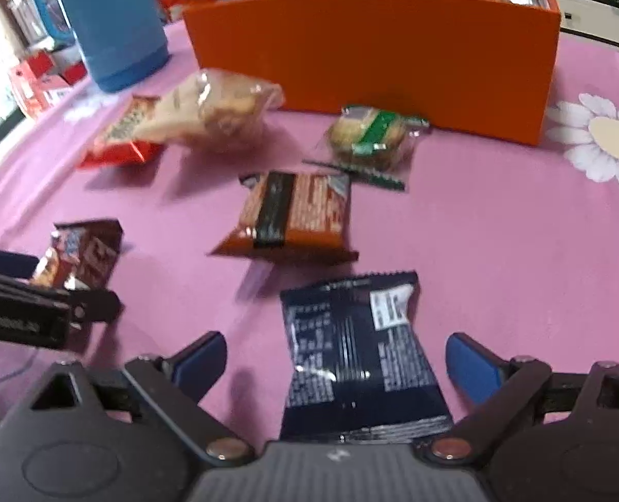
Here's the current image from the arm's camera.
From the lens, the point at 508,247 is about 7.2 inches away.
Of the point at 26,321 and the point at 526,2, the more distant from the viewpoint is the point at 526,2.
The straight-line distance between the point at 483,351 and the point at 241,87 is 8.3 inches.
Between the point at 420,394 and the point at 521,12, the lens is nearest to the point at 420,394.
